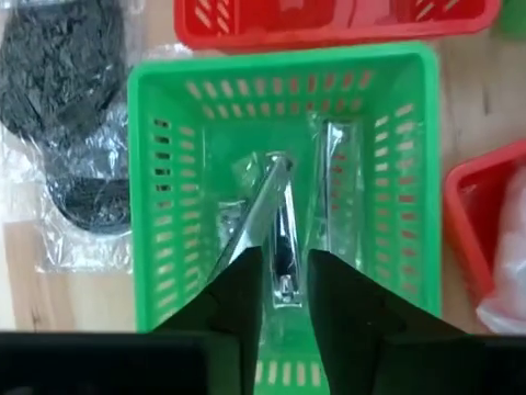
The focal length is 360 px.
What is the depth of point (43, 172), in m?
0.206
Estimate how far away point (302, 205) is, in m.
0.177
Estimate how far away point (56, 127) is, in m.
0.188
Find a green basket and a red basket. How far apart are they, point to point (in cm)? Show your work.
Green basket: pixel (223, 108), depth ≈ 16.7 cm
Red basket: pixel (225, 25), depth ≈ 17.0 cm
Difference across the image ≈ 4.0 cm
Depth difference = 17.0 - 16.7 = 0.3 cm
Total distance = √(difference across the image² + depth difference²) = √(4.0² + 0.3²) = 4.0 cm
